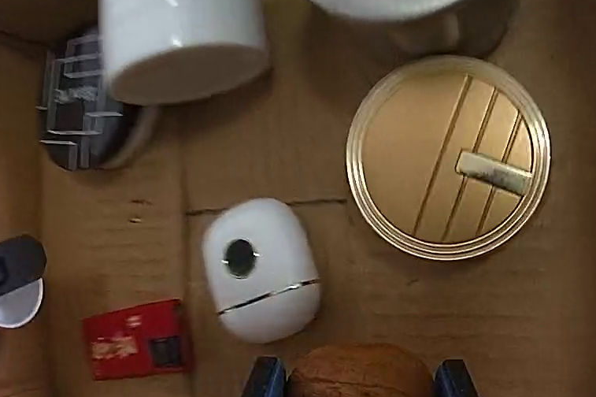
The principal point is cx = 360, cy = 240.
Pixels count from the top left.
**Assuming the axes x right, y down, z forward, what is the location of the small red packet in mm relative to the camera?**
(-96, 41, 203)

